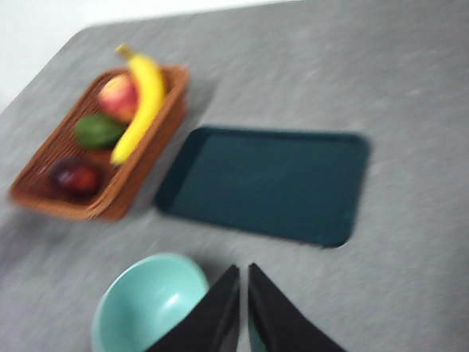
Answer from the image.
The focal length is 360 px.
Measured from the fingertips in the gripper frame, the teal bowl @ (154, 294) lies 0.095 m to the left, 0.175 m down and 0.219 m forward.
